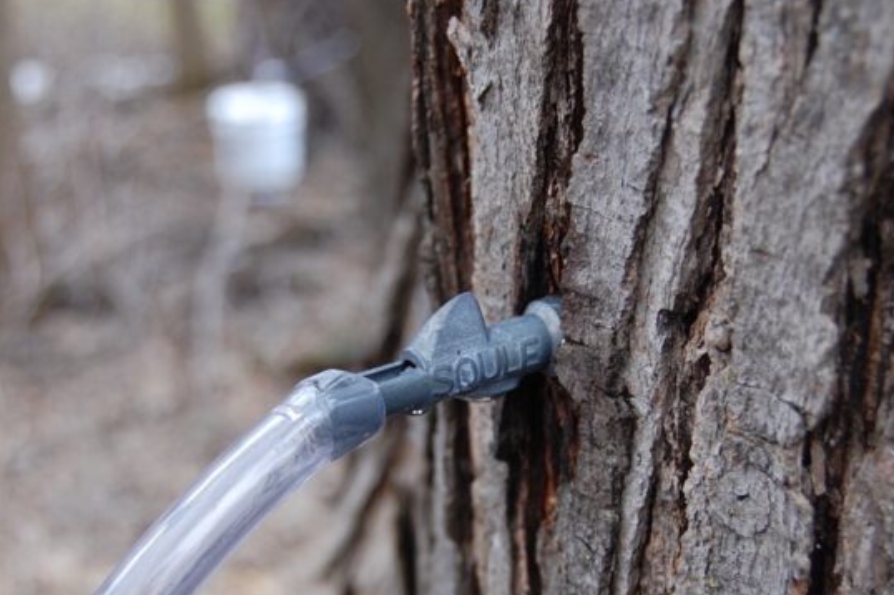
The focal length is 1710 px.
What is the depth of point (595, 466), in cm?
29.2
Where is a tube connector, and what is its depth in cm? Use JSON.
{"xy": [469, 354], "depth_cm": 28.9}
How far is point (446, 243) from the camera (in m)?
0.306
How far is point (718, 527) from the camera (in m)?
0.285
